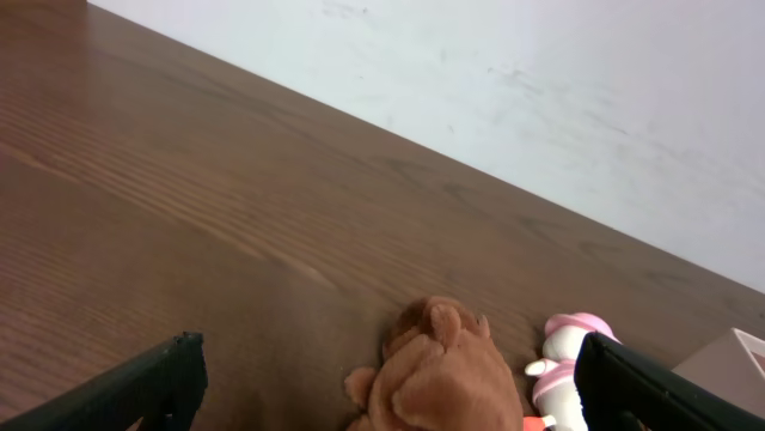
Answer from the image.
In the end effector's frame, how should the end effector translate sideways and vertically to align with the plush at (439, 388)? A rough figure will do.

1 in to the right / 3 in down

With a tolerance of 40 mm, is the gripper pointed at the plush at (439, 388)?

nope

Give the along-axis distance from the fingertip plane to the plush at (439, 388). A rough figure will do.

about 2 in

